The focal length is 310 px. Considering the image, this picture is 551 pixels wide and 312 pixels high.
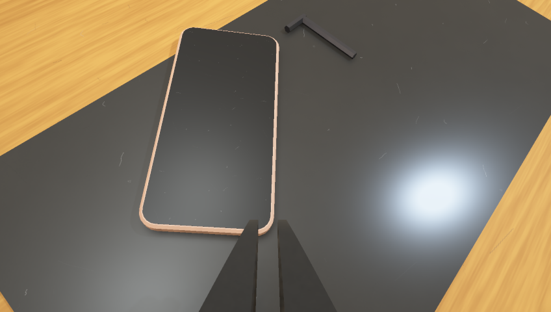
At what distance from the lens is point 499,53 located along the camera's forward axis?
26.6 cm

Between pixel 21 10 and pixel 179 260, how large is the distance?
215 millimetres

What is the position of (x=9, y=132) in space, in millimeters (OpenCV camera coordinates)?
(-154, -14, 181)

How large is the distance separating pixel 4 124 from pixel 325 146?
0.630ft

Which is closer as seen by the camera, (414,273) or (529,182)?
(414,273)

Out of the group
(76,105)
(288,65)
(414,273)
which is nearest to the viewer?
(414,273)

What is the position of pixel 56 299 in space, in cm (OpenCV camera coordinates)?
(-10.2, 6.7, 14.6)

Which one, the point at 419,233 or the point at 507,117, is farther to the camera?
the point at 507,117

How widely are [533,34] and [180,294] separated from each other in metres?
0.356

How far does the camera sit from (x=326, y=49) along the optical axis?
24.2 cm

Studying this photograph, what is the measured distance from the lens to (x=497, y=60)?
0.856ft

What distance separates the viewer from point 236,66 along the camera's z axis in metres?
0.212

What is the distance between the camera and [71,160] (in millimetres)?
177

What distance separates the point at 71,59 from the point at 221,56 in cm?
10.0

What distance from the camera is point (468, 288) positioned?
173mm

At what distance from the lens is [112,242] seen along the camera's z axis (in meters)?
0.160

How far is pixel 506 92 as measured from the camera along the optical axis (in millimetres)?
245
